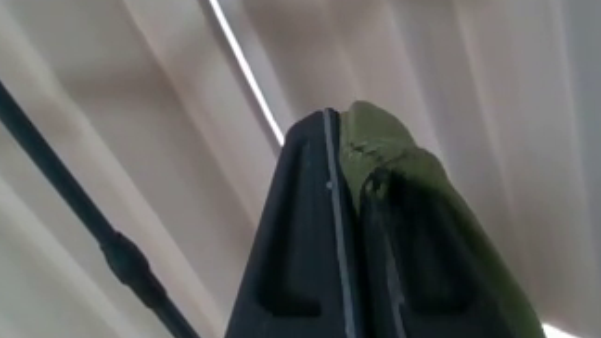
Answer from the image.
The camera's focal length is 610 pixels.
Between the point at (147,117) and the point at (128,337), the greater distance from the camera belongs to the point at (128,337).
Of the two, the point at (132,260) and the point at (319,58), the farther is the point at (319,58).
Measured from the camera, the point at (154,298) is 62 cm away.
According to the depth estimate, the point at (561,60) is 77 cm from the camera.
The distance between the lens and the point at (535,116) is 84 cm.
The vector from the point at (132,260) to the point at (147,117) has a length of 30 cm.
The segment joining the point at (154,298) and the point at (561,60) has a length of 57 cm.
